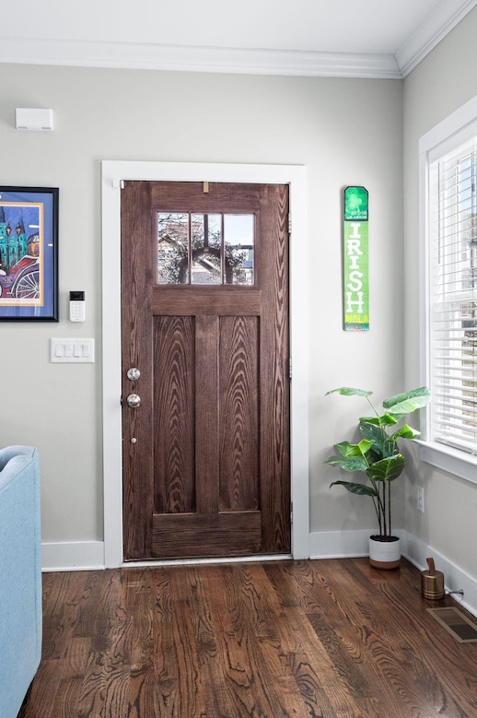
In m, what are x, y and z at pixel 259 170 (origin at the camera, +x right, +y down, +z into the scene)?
(0.11, -1.02, 3.52)

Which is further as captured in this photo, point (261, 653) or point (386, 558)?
point (386, 558)

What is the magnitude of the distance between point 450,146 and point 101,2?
173 cm

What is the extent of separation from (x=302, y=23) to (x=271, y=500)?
2.45 m

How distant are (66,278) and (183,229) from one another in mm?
669

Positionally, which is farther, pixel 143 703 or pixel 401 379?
pixel 401 379

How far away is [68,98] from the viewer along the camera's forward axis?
3424 millimetres

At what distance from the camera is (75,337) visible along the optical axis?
11.3 ft

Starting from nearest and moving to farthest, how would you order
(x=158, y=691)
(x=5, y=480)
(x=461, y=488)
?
(x=5, y=480)
(x=158, y=691)
(x=461, y=488)

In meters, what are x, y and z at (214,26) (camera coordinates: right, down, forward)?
(-0.12, -1.63, 3.18)

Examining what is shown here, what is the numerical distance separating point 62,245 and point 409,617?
8.00 feet

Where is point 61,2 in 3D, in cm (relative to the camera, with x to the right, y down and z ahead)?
(-80, -161, 294)

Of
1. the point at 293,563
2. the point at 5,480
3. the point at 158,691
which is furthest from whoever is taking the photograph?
the point at 293,563

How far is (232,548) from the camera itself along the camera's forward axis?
3.59 metres

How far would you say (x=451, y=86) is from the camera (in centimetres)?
303

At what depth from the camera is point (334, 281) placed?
362 centimetres

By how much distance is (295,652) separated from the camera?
2518mm

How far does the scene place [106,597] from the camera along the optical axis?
10.1 ft

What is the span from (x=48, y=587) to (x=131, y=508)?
56cm

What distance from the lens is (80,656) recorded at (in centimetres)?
249

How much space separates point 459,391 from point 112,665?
1.89 m

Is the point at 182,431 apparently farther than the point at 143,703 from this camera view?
Yes

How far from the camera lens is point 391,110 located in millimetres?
3639
